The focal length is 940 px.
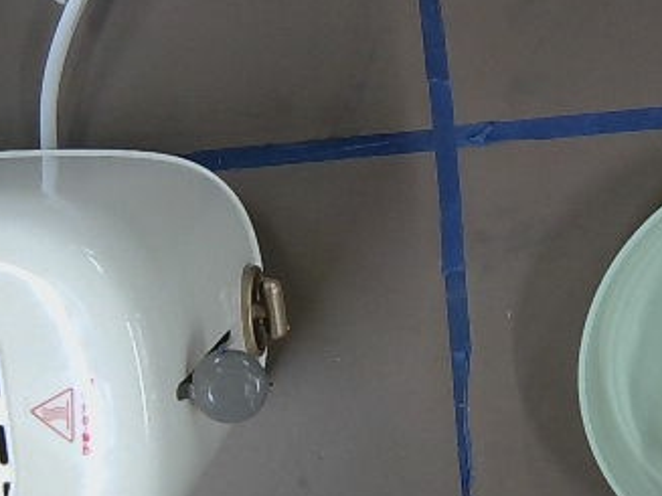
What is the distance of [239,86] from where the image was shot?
16.91 inches

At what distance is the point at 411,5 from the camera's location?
0.415 meters

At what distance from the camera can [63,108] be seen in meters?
0.440

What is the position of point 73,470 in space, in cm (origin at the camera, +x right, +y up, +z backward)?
(-7.8, -6.8, -29.8)

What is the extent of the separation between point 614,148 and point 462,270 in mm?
90

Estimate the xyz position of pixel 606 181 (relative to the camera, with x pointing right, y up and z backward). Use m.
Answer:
(0.126, 0.031, -0.420)

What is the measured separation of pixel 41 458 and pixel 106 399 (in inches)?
1.11

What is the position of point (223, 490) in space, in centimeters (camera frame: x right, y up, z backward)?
(-5.2, -11.9, -46.9)

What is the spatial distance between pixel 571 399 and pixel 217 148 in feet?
0.672

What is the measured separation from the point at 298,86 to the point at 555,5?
0.396ft

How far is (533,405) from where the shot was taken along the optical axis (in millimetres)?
444

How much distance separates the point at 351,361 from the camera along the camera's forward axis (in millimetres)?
450

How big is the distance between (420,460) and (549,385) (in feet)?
0.240

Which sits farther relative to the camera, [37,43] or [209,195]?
[37,43]

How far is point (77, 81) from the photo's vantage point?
0.437 meters

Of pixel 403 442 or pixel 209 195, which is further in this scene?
pixel 403 442

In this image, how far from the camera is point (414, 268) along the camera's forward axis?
17.22 inches

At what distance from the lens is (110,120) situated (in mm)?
439

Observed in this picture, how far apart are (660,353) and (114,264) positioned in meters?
0.260

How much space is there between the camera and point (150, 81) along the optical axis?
0.434m

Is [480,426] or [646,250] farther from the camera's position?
[480,426]
